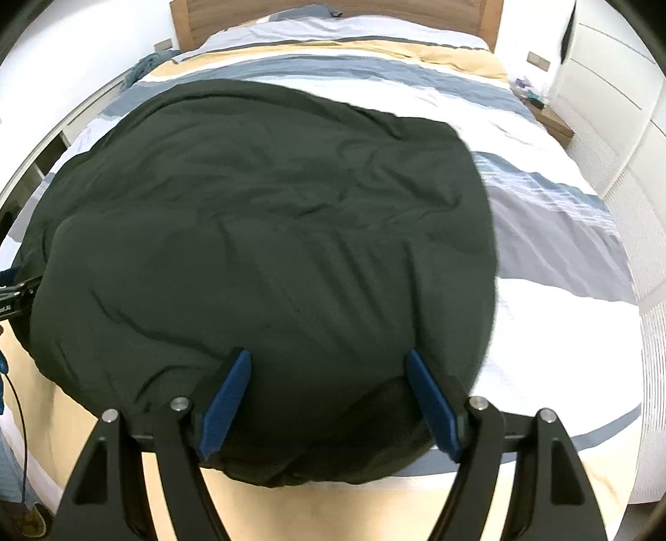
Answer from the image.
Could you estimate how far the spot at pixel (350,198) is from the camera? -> 16.2 cm
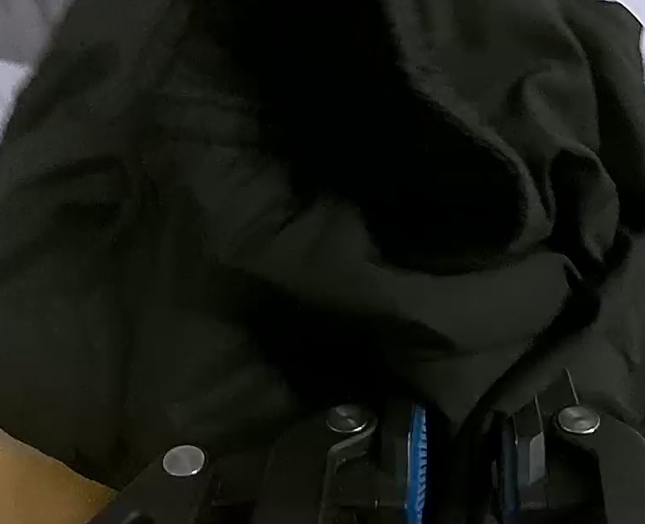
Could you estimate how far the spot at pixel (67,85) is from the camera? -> 24.8 cm
